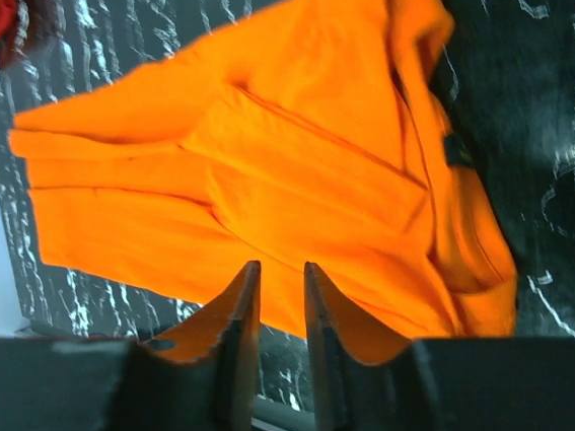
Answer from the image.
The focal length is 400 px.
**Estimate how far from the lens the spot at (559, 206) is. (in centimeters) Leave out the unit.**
19.2

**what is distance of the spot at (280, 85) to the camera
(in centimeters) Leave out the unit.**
26.2

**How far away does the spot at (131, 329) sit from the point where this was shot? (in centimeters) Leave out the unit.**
47.0

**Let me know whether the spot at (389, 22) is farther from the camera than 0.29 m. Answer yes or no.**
no

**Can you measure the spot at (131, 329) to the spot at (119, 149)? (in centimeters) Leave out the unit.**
21.4

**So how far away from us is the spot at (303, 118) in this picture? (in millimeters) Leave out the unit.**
258

